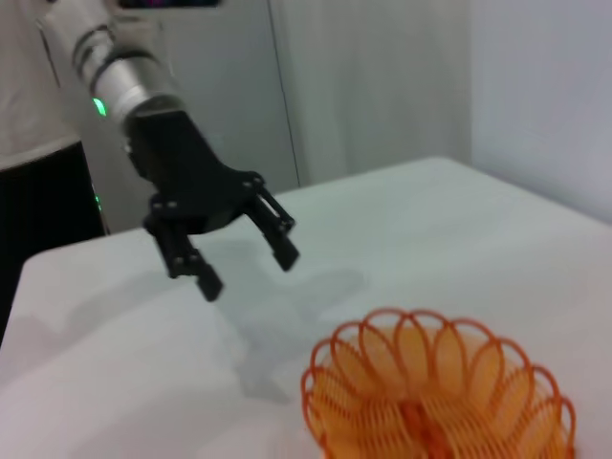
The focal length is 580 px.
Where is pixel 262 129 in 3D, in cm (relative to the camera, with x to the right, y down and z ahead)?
(-17.6, -35.6, 202.9)

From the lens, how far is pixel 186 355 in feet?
1.636

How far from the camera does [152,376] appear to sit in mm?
479

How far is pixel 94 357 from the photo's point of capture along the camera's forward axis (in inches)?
20.25

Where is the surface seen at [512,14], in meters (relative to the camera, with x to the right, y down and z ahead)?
(0.235, -0.255, 0.690)

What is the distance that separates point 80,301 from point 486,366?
42.4cm

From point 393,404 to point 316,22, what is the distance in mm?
1332

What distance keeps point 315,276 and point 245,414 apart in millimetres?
195

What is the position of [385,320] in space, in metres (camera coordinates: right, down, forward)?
(0.060, 0.074, 0.477)

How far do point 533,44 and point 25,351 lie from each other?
2.046 feet

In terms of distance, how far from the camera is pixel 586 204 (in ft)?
2.127

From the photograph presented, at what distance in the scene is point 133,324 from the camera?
556 mm

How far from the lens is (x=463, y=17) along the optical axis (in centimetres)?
93.9

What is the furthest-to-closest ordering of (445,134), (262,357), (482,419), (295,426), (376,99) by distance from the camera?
(376,99)
(445,134)
(262,357)
(295,426)
(482,419)

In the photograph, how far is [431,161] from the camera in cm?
84.7

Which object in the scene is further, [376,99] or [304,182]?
[304,182]

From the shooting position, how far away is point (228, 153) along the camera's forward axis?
6.624ft

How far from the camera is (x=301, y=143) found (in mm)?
1941

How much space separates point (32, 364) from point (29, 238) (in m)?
0.713

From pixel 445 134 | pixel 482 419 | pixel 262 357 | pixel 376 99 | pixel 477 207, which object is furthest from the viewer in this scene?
pixel 376 99

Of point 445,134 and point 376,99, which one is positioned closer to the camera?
point 445,134

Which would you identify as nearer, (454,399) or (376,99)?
(454,399)

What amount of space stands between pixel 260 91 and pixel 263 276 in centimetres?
147.5
